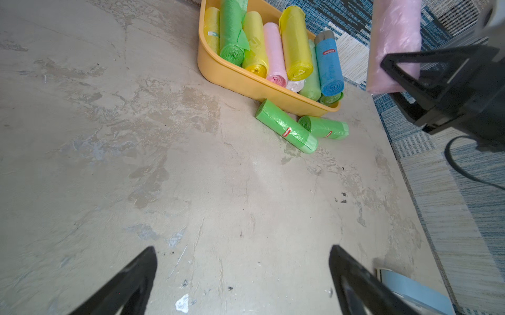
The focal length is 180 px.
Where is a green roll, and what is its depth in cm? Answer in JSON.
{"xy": [271, 115], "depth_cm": 34.5}
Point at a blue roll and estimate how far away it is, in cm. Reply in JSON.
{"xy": [327, 54], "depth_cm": 37.7}
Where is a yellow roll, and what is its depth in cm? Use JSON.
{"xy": [297, 55], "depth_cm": 31.8}
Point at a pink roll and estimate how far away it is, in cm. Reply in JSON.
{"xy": [277, 75], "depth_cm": 31.2}
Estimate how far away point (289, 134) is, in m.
0.366
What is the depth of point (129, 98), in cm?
26.3
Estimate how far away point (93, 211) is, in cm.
20.2
